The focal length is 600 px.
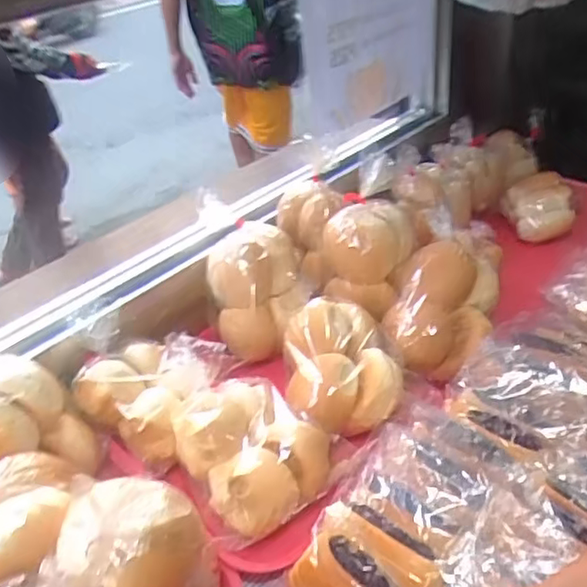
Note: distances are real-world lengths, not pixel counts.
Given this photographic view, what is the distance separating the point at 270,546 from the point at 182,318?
333 millimetres

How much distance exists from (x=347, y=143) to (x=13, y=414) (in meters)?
0.600

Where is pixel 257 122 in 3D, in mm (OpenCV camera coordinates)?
(-115, -550, 1914)

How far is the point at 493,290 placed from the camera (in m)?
0.660

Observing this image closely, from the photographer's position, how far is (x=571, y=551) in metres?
0.438

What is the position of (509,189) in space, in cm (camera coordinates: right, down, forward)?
(32.7, -15.8, 90.2)

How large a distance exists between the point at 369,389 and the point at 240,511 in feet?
0.546

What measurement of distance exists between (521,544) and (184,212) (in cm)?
65.8

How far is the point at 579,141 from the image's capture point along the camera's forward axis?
1.188m

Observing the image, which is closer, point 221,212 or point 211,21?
point 221,212

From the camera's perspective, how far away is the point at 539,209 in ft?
2.799

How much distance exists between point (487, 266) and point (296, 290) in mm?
215

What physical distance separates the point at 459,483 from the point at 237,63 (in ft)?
4.884

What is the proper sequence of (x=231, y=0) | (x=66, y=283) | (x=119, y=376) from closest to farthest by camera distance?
1. (x=119, y=376)
2. (x=66, y=283)
3. (x=231, y=0)

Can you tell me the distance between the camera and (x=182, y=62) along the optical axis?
1772 millimetres

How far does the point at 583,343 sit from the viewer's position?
61.8 cm

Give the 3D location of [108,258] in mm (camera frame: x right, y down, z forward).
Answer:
(-285, -54, 916)

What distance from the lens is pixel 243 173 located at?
1.058m

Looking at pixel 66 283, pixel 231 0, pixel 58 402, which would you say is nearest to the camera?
pixel 58 402

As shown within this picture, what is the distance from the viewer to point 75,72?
5.526ft

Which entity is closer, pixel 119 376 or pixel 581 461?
pixel 581 461

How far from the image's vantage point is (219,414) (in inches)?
20.24
